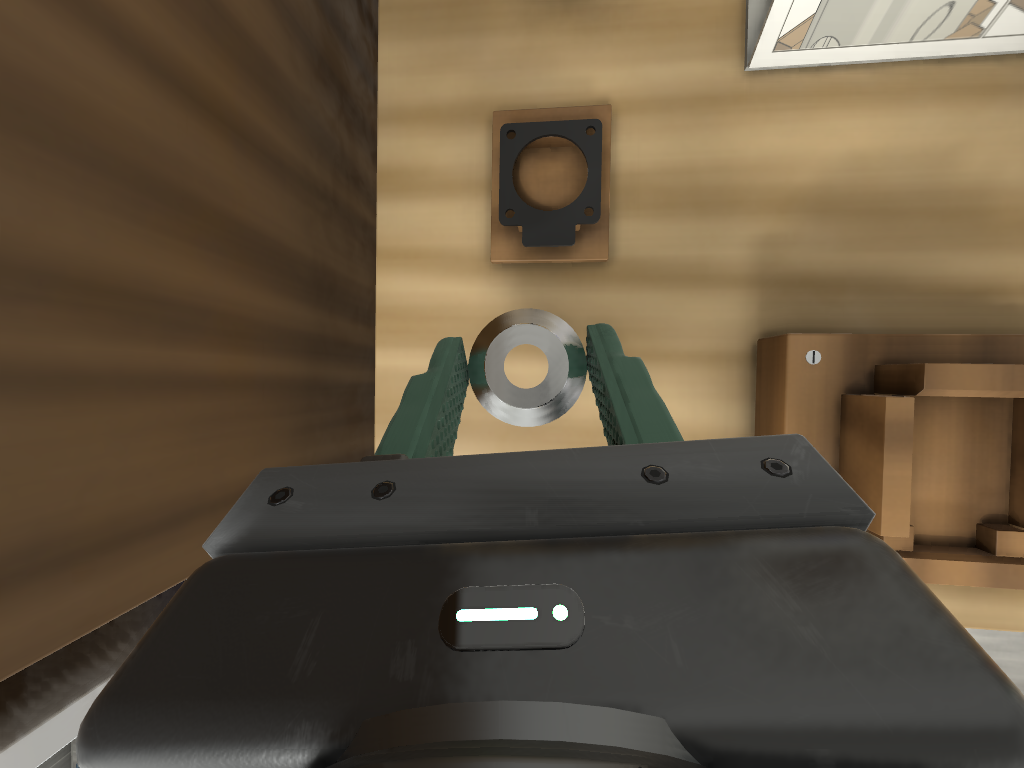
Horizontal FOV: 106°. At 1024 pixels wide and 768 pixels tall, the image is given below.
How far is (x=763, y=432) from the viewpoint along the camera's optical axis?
0.699 ft

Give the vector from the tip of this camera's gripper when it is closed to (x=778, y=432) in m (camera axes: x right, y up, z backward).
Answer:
(0.132, -0.039, -0.036)

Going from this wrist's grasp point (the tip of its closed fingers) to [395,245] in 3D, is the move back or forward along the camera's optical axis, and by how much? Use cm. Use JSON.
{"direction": "forward", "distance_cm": 8.1}

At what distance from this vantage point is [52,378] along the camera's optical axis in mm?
135

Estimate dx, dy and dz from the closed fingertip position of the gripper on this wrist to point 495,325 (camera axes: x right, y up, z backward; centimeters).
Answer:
(-1.3, 1.1, 0.3)

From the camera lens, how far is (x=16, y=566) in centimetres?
12.7

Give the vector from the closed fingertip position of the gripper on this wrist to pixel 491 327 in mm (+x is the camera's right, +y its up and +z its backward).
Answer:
(-14, 10, 2)

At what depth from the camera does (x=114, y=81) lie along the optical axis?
0.499ft

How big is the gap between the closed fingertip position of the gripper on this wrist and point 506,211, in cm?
10.2

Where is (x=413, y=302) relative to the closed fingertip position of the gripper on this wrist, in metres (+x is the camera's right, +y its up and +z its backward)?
(-0.068, 0.038, -0.080)

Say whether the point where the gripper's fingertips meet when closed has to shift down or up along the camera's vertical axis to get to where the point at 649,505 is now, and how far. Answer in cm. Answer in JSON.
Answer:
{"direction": "down", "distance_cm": 3.4}

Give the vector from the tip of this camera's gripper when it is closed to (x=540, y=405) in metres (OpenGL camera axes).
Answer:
(0.006, -0.022, 0.009)

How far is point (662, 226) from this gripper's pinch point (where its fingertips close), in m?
0.131

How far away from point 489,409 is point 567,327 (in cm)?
4.7

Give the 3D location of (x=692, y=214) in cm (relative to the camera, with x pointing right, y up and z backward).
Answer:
(10.5, 9.9, -22.5)

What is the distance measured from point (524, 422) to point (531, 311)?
1.82 inches

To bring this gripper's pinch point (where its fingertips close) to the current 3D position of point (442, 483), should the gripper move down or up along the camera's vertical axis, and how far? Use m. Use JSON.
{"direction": "down", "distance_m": 0.033}

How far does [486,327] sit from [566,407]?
4.7 centimetres

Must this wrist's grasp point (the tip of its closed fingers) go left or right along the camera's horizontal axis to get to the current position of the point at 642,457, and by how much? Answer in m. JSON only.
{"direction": "right", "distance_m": 0.019}

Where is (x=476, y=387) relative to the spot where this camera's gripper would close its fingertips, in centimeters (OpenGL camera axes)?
(-2.1, -1.5, 0.1)
